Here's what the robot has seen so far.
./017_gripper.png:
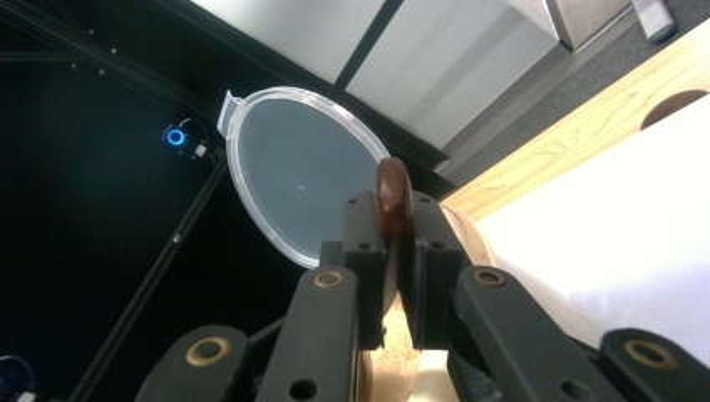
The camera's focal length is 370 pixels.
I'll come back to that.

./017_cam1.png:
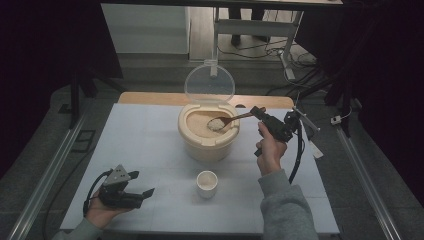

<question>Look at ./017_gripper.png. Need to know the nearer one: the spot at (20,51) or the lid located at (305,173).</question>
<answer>lid located at (305,173)</answer>
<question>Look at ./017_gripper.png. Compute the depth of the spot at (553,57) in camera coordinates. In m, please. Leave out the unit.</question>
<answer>1.59</answer>
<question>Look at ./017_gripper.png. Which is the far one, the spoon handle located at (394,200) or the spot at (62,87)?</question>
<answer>spot at (62,87)</answer>
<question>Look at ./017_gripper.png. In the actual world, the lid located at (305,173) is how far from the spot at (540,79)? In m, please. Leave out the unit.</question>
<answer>1.75</answer>
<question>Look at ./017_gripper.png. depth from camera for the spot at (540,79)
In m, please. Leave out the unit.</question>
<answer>1.66</answer>
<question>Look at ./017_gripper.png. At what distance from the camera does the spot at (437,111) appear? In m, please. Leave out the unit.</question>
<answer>1.89</answer>
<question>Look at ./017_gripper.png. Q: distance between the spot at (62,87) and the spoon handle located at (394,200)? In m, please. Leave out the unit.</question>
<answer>1.56</answer>
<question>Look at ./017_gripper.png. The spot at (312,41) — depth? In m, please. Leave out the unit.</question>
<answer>1.67</answer>
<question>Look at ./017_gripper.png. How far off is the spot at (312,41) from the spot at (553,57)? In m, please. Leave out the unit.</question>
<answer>1.08</answer>
